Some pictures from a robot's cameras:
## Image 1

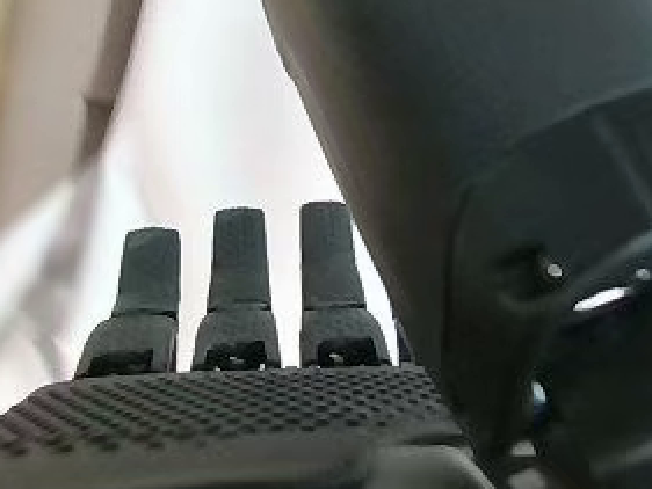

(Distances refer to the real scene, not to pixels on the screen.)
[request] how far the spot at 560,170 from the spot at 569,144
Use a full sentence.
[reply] The vector from the spot at 560,170 to the spot at 569,144 has a length of 2 millimeters.
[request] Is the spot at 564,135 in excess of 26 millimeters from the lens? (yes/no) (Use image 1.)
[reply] Yes.
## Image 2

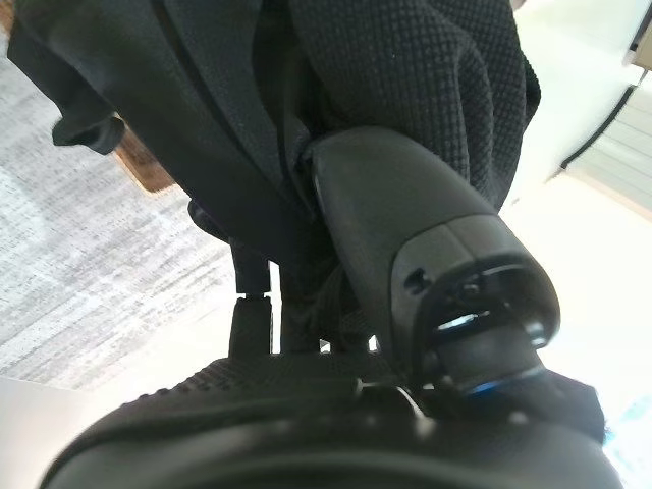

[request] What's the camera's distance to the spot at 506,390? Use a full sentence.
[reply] The spot at 506,390 appears at a camera distance of 48 millimeters.
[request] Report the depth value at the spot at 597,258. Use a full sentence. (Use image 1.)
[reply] The distance between the lens and the spot at 597,258 is 52 millimeters.
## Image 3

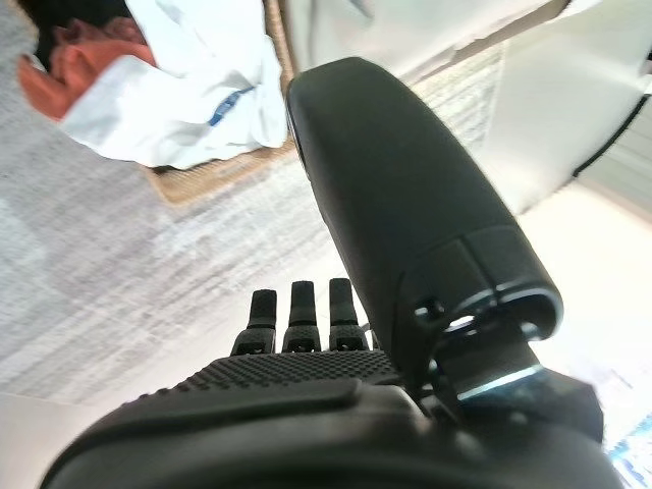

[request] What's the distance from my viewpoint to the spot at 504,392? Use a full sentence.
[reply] The estimated depth of the spot at 504,392 from the camera is 50 millimeters.
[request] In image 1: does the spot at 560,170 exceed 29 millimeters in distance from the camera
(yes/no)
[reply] Yes.
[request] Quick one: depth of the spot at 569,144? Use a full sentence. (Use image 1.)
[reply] From the lens, the spot at 569,144 is about 53 millimeters away.
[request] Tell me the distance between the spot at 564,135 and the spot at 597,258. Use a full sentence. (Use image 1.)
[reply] Measured point to point, the spot at 564,135 and the spot at 597,258 are 9 millimeters apart.
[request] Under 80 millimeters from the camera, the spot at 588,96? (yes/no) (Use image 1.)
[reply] Yes.
